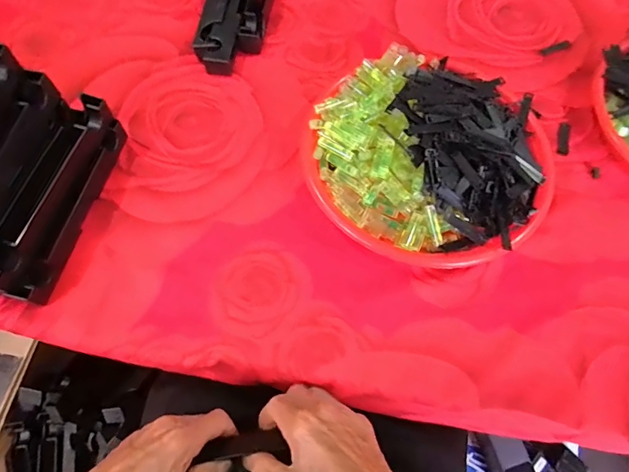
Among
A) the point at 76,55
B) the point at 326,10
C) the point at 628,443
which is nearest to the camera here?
the point at 628,443

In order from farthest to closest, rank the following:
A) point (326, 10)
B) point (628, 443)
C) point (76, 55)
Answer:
1. point (326, 10)
2. point (76, 55)
3. point (628, 443)

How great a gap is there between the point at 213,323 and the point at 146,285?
7.7cm

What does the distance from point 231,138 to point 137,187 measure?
11.4 centimetres

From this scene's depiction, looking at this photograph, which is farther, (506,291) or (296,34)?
(296,34)

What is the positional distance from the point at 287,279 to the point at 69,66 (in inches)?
14.64

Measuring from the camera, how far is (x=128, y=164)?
45.1 cm

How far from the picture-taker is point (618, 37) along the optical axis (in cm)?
54.0

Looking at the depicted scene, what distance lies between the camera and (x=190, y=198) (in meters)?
0.44

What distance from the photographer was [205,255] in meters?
0.41

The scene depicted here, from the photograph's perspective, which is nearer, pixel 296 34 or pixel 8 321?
pixel 8 321

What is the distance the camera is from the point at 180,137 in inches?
18.41

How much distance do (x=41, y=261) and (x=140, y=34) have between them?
1.044 ft

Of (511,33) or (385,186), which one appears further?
(511,33)

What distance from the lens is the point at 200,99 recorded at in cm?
49.0

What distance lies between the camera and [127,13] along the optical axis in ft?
1.77

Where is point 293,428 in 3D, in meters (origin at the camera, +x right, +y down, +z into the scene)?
(-0.016, 0.140, 0.305)

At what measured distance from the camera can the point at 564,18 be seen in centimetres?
55.2

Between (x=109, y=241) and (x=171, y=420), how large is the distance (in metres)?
0.18

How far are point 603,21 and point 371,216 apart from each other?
435 millimetres

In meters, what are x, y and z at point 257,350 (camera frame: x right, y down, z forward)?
(-0.051, 0.101, 0.370)

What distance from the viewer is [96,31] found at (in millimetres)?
523

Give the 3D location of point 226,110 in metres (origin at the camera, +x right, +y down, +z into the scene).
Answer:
(-0.102, -0.145, 0.485)
